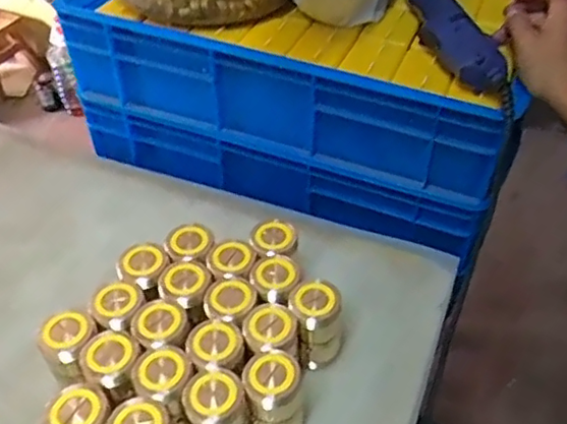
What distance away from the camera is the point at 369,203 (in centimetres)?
65.0

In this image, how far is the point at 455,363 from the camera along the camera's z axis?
139.0 centimetres

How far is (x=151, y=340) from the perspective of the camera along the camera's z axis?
0.476m

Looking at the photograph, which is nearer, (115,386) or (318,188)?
(115,386)

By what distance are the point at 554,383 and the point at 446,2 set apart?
108.1 centimetres

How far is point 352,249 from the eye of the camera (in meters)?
0.634

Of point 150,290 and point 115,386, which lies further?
point 150,290

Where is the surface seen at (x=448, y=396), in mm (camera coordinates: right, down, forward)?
(369, 411, 1369)

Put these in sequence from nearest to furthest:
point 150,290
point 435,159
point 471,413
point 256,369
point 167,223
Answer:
point 256,369 → point 150,290 → point 435,159 → point 167,223 → point 471,413

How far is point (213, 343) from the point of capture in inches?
18.44

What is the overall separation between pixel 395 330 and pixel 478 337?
0.939 meters

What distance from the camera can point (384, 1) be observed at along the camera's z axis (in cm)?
67.1

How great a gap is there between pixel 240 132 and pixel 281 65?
0.366ft

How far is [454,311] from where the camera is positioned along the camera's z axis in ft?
1.812

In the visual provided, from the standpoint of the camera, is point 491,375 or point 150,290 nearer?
point 150,290

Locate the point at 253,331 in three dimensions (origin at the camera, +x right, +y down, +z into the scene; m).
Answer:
(-0.022, 0.091, 0.472)

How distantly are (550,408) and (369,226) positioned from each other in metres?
0.961

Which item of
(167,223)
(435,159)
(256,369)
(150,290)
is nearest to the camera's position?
(256,369)

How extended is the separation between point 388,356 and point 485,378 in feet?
3.156

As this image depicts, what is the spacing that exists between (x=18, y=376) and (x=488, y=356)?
1127 mm

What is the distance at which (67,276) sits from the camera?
1.980ft

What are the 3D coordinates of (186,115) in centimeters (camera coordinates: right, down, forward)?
(-10.5, -10.5, 67.5)

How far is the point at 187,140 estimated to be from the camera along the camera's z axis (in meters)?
0.702
